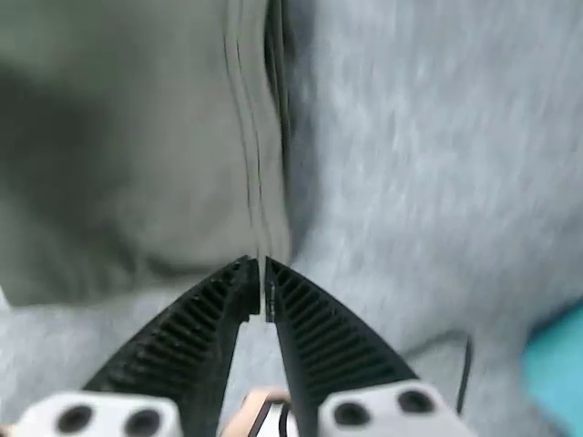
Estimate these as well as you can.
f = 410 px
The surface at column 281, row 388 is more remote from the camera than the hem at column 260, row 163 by 8.0 cm.
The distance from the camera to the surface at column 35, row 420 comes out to 7.3 cm.
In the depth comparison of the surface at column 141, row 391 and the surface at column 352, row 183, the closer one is the surface at column 141, row 391.
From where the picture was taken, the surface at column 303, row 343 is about 9.8 cm away.
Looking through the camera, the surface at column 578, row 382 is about 23.8 cm away.
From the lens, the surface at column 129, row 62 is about 19.5 cm away.
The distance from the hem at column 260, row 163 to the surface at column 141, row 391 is 14.4 cm.
